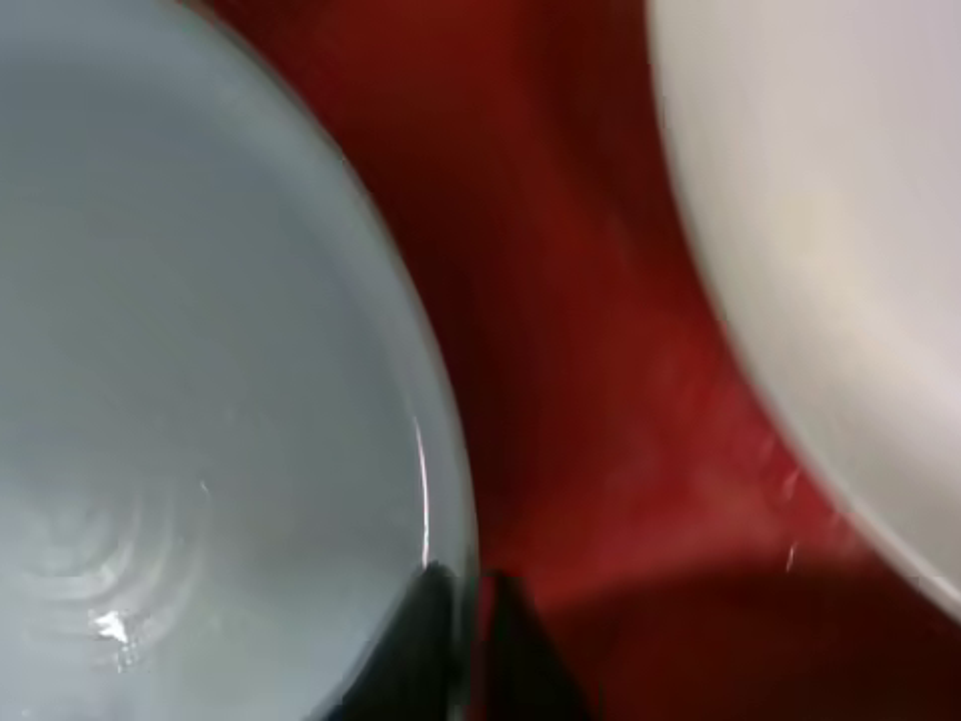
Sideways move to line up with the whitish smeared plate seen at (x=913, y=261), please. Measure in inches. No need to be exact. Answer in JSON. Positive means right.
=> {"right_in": 2}
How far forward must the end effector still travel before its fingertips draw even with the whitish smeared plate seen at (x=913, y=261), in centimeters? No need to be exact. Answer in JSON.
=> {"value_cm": 1}
